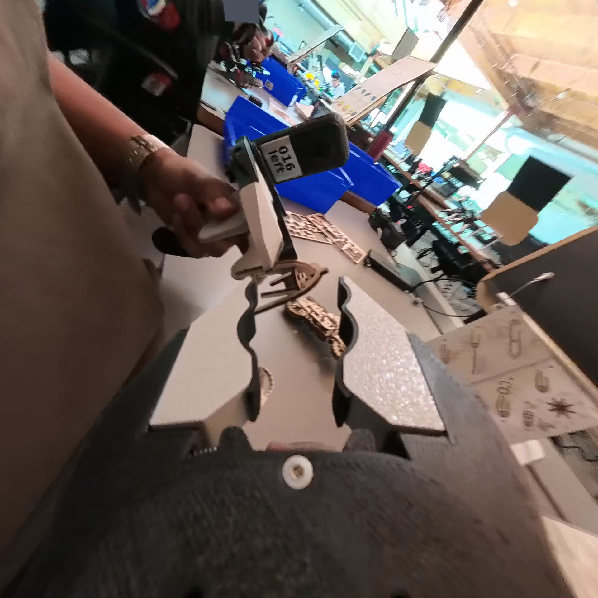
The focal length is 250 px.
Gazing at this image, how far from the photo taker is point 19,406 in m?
0.11

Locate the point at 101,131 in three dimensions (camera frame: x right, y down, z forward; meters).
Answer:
(-0.179, -0.151, 0.227)

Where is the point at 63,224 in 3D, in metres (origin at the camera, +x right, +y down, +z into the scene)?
(-0.138, -0.044, 0.147)

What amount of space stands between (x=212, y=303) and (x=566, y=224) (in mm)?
6215

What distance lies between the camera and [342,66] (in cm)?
466.9

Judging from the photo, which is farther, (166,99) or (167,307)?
(166,99)

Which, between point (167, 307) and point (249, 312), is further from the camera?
point (167, 307)

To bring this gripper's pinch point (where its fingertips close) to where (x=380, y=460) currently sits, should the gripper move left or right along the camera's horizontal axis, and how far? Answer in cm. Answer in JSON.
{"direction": "right", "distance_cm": 1.7}

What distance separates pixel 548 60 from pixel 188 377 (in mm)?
7225

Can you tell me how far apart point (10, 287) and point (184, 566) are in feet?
0.48

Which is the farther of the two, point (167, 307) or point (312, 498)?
point (167, 307)

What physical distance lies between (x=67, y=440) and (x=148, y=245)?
0.23 meters

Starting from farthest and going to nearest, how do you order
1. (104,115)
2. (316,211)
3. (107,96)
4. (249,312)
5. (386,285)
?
(107,96) > (316,211) > (386,285) > (104,115) > (249,312)

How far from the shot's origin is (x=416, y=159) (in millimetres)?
2521

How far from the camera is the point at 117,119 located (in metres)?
0.23

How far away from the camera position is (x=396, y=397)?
0.07 meters

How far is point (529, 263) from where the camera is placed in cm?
44.2

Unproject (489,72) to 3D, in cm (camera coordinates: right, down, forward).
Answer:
(364.1, -433.9, 480.4)

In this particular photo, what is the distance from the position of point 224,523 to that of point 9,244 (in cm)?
15.9

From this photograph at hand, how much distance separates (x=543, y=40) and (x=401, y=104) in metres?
5.18

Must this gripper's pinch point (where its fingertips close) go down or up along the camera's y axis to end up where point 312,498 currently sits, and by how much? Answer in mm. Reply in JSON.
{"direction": "down", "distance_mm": 51}

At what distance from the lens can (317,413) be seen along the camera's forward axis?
0.28 metres

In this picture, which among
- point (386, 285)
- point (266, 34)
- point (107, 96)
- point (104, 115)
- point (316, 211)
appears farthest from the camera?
point (266, 34)

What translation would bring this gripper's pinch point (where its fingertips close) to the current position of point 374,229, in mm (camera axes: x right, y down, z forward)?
(255, -221, 697)

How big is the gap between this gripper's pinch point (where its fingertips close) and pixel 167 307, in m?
0.18

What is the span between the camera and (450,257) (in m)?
2.03

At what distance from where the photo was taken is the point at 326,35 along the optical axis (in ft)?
6.17
